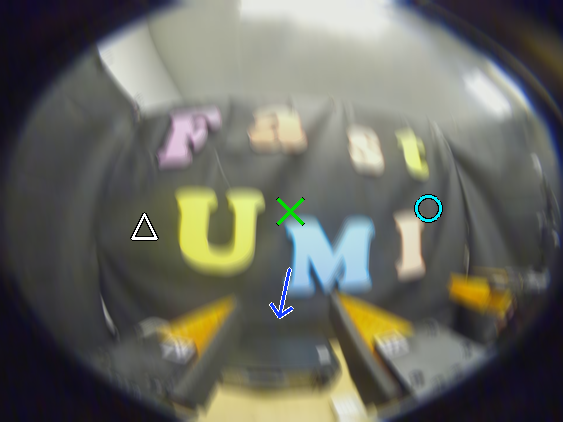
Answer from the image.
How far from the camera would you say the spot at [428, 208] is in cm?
roughly 72.3cm
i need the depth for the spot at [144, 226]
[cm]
roughly 66.1cm
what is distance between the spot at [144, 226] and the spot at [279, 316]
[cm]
roughly 71.8cm
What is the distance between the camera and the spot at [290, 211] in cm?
roughly 71.5cm
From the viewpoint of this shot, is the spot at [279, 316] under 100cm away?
yes
